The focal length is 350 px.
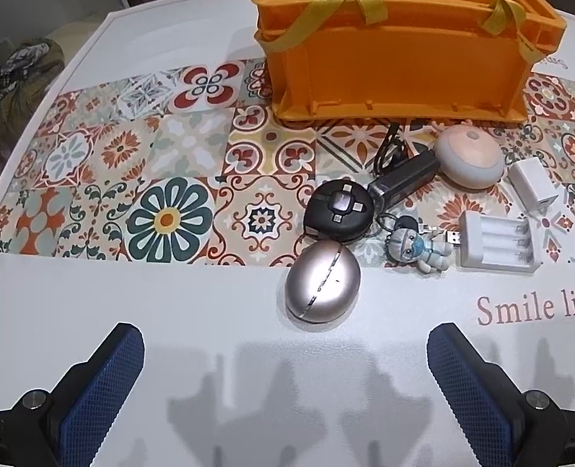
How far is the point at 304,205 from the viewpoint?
31.1 centimetres

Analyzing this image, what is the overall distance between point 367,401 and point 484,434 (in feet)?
0.58

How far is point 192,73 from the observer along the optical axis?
0.43 metres

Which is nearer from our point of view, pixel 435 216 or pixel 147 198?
pixel 435 216

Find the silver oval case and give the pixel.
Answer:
(321, 290)

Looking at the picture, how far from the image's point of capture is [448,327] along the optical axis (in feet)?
0.34

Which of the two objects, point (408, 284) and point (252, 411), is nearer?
point (252, 411)

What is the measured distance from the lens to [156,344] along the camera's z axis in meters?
0.27

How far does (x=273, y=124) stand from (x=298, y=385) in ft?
0.85

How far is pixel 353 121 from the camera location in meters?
0.35

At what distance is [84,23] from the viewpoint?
3.907ft

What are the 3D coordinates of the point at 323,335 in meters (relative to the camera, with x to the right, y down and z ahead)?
(0.027, 0.078, 0.258)

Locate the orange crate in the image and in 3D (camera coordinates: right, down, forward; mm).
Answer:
(395, 33), at (91, -166, 249)

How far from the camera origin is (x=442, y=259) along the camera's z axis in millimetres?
259

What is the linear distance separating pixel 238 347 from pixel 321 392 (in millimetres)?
72

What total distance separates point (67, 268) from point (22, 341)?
97 millimetres

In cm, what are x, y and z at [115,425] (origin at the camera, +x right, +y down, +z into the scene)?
(-14.3, 16.0, 23.6)

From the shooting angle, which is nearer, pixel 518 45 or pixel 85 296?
pixel 518 45

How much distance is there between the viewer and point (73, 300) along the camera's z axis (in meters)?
0.29
